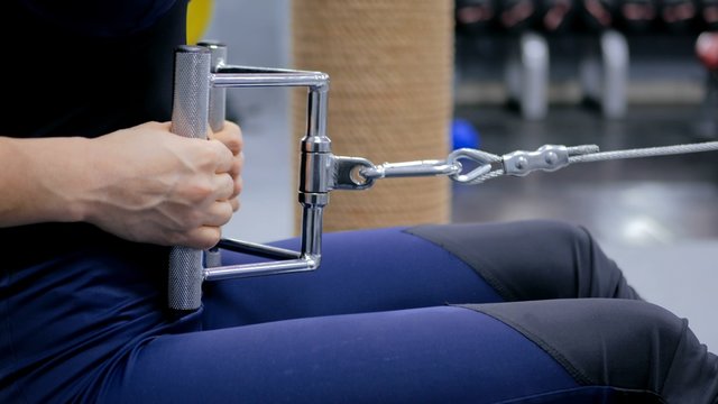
**Question:** What's the distance from my viewpoint to the silver metal attachment seen at 535,159? Report lengths in cm.
**Answer:** 109.8

**Question:** Length of the straight line joining the silver metal attachment seen at 535,159 and the knurled handle grip seen at 192,128? Report lengths in cm.
**Answer:** 26.8

**Question:** Q: distance between pixel 406,260 and pixel 14,333? Report lengths in cm.
**Answer:** 34.4

**Question:** Pixel 24,203 from pixel 34,269, distance? Report lengths in cm.
**Answer:** 5.4

**Question:** At what distance from the camera does the knurled handle grip seen at 192,128 appear? Report lengths in cm.
**Answer:** 100.5

**Question:** What's the distance from my viewpoint to pixel 14,333? Report lengths in cm.
**Answer:** 96.8

